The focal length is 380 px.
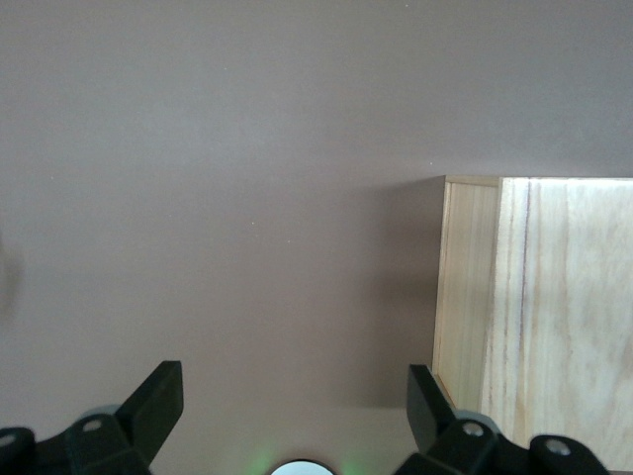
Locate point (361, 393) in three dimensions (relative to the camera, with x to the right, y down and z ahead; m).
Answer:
(0.074, 0.268, 0.676)

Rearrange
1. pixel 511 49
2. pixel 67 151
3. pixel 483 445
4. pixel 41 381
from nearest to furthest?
1. pixel 483 445
2. pixel 511 49
3. pixel 67 151
4. pixel 41 381

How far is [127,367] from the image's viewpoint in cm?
68.4

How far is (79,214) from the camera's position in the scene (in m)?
0.640

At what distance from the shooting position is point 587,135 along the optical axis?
58.8 centimetres

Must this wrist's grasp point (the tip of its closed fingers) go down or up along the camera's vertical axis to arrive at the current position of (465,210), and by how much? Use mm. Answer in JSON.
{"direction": "up", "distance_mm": 105}

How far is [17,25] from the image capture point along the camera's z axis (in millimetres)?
593

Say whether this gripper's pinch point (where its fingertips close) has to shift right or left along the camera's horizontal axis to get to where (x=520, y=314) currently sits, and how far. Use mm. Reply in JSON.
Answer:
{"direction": "right", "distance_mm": 234}

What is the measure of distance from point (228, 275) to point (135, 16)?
429 millimetres

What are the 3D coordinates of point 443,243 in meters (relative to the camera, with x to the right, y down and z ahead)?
(0.200, 0.003, 0.617)

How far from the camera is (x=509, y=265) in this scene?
0.413m

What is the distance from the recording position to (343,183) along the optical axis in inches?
24.22

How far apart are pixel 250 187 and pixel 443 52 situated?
362 mm

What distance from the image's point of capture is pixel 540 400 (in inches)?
17.36

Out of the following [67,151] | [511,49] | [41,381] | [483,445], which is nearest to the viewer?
[483,445]

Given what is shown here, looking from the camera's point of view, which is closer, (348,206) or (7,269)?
(348,206)

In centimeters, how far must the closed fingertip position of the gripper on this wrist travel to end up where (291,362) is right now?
53.0

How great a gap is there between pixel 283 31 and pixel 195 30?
0.136 metres

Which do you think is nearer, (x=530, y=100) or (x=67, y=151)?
(x=530, y=100)

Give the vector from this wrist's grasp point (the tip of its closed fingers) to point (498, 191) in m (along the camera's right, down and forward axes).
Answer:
(0.202, -0.116, 0.244)

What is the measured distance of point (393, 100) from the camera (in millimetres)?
591

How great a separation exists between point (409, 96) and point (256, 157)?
0.257 metres

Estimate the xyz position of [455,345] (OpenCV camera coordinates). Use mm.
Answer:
(197, 151, 554)

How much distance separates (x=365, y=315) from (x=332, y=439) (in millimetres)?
246

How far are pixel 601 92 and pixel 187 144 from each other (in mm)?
646

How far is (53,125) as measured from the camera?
2.023 feet

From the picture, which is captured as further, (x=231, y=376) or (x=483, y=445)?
(x=231, y=376)
